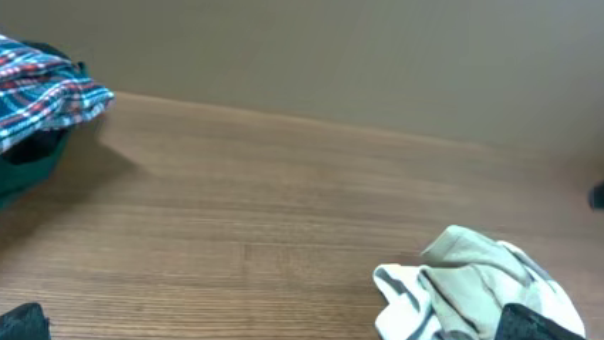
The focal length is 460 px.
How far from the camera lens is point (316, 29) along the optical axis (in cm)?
58.4

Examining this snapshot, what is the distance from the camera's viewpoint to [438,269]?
1.223 ft

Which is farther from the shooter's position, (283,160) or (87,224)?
(283,160)

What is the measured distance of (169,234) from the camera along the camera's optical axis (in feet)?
1.220

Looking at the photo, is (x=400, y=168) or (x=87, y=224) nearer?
(x=87, y=224)

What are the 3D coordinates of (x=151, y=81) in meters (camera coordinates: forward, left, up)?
(0.582, 0.194, 0.113)

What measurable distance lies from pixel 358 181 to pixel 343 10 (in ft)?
0.713

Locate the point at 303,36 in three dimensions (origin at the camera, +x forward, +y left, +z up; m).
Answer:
(0.586, -0.001, 0.170)

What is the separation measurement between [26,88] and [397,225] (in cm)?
35.9

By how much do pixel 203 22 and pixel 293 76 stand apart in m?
0.136

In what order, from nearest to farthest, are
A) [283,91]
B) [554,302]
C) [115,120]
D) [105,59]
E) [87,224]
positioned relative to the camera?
[87,224], [554,302], [115,120], [105,59], [283,91]

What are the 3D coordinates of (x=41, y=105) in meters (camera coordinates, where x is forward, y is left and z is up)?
(0.349, 0.204, 0.050)

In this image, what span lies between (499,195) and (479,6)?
0.806ft

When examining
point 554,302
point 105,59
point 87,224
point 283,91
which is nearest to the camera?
point 87,224

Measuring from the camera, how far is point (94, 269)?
31.9 centimetres

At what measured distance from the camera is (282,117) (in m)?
0.631

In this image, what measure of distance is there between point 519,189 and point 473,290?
12.03 inches

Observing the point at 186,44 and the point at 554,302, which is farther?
the point at 186,44

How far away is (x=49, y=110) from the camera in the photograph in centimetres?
34.8

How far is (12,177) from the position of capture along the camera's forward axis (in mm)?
340

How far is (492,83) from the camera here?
0.679m

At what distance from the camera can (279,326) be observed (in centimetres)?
32.1

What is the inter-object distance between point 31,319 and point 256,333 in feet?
0.781
